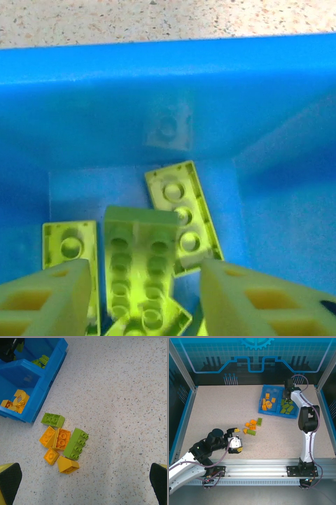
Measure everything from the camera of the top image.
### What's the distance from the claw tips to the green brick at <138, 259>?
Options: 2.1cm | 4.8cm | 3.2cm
3.2cm

